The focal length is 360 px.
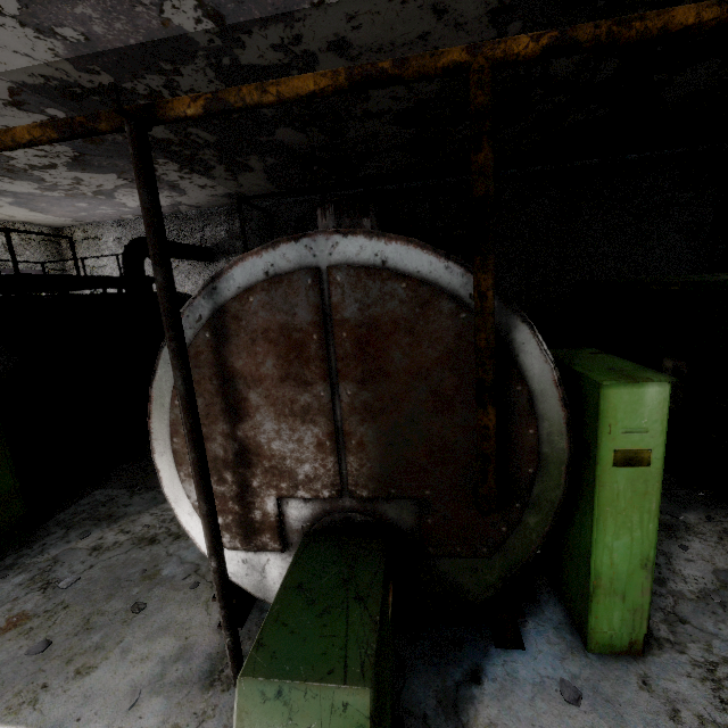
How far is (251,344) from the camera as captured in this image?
2.97 m

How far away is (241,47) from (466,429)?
20.8 feet

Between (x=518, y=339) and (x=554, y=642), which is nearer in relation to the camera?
(x=518, y=339)

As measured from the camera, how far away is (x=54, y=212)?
13.2m

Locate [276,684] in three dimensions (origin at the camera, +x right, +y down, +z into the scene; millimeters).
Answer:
(-454, 1670, 1898)

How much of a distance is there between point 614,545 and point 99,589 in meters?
5.55

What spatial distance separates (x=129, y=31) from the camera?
488cm

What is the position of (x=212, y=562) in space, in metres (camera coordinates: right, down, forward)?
(-1.21, 1.58, 2.89)

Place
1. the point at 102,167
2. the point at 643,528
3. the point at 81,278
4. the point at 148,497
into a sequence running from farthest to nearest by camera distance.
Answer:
the point at 102,167
the point at 81,278
the point at 148,497
the point at 643,528

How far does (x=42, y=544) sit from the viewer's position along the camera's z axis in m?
5.35

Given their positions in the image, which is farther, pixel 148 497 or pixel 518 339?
pixel 148 497

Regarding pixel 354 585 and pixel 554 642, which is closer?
pixel 354 585

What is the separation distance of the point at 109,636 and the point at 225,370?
3.19 meters

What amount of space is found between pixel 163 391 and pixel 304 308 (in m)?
1.53

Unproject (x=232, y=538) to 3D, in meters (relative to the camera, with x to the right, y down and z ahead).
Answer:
(-1.23, 1.63, 3.41)

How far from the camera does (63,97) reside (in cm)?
625

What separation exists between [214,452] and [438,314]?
2.27 metres

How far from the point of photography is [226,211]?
1441 cm

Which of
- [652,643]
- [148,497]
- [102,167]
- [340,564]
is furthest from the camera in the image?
[102,167]

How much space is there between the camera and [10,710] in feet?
10.2

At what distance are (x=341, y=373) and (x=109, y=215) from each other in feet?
53.1

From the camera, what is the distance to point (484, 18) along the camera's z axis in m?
5.20

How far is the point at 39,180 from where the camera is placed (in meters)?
9.98
